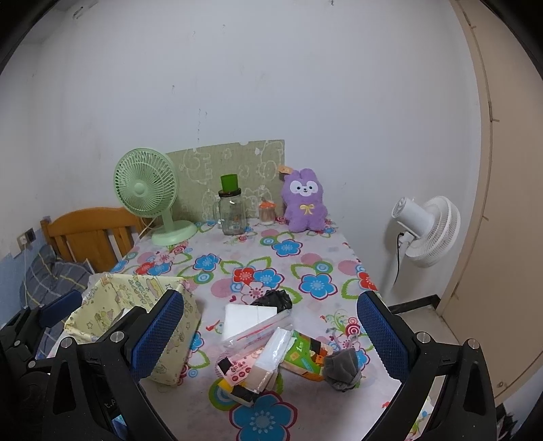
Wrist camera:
Teleop here, how wide is the purple plush toy seen at x=306, y=212 so I can set the jaws? about 119 mm
Who is nearer to the camera, the purple plush toy seen at x=306, y=212 or the green fan seen at x=146, y=178? the green fan
Give the 3D distance separating the white fan seen at x=432, y=225 and the purple plush toy seen at x=306, y=212. about 485 mm
